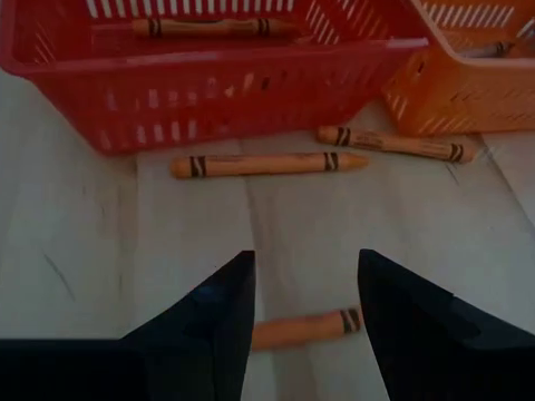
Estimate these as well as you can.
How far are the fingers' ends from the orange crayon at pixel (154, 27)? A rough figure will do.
158 millimetres.
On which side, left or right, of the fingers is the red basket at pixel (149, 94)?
Left.
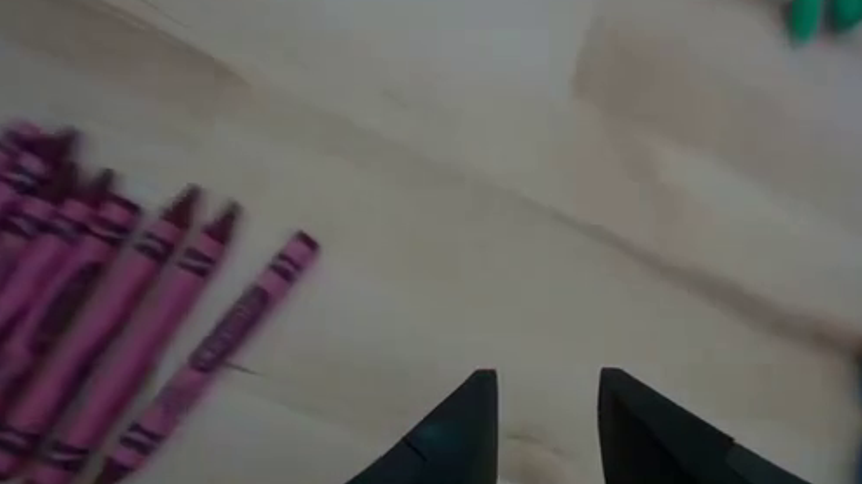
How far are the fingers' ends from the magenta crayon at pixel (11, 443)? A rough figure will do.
148 millimetres.
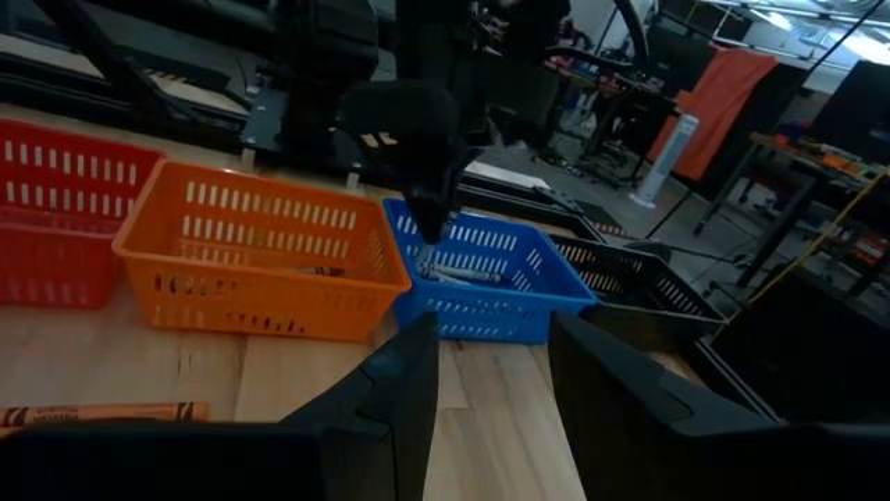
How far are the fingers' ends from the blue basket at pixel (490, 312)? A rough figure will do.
211 millimetres.
